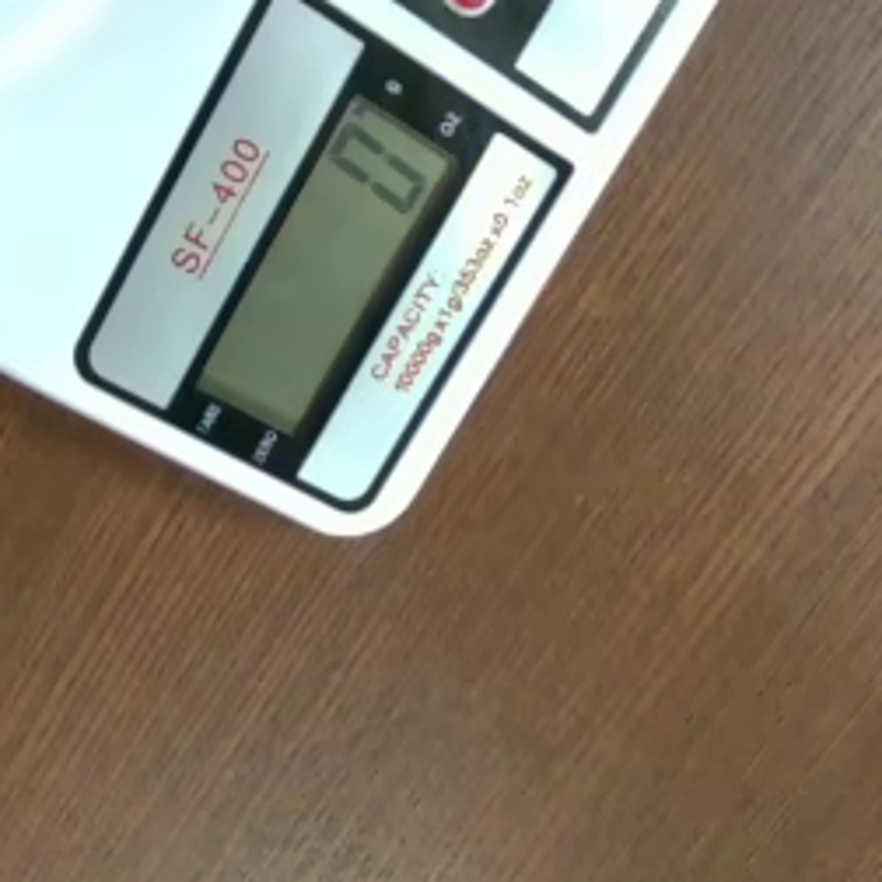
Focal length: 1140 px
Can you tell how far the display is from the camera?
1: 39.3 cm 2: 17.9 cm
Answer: 2
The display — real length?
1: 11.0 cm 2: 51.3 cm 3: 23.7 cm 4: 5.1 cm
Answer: 4
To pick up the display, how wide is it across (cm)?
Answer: 1.8 cm
